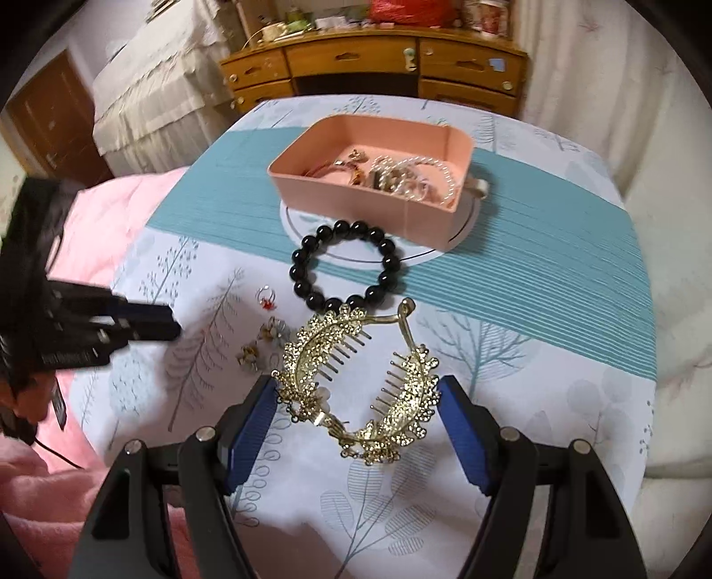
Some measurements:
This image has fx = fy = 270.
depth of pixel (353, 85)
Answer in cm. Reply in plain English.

In camera coordinates, pixel (353, 85) has a depth of 76.4 centimetres.

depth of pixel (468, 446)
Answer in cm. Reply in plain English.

In camera coordinates, pixel (468, 446) has a depth of 7.9 centimetres.

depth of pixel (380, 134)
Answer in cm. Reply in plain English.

In camera coordinates, pixel (380, 134) has a depth of 26.4 centimetres.

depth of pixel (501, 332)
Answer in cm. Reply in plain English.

In camera coordinates, pixel (501, 332) has a depth of 18.0 centimetres.

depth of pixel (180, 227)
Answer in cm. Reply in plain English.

In camera coordinates, pixel (180, 227) has a depth of 28.0 centimetres.

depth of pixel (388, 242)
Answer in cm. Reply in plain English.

In camera coordinates, pixel (388, 242) has a depth of 20.8 centimetres.

